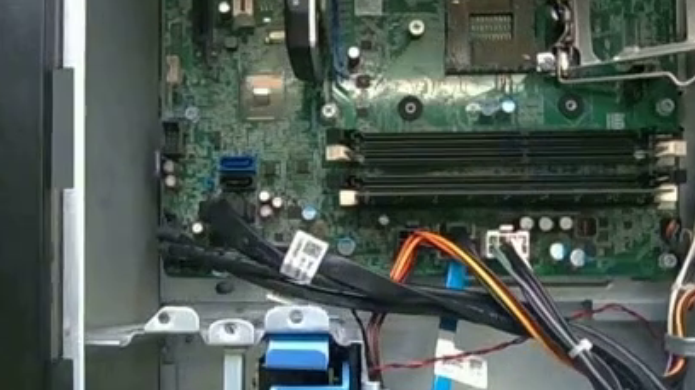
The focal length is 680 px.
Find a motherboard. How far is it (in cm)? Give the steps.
Position in the image: (445, 50)
Edges: (164, 70), (651, 70)
Size in the image = 651 - 164 = 487 px
Actual size: about 22.6 cm
Depth = focal length * actual size / size in the image = 680 * 22.6 / 487 = 31.6 cm
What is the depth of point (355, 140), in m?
0.31
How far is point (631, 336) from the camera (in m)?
0.32
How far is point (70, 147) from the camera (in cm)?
17.6
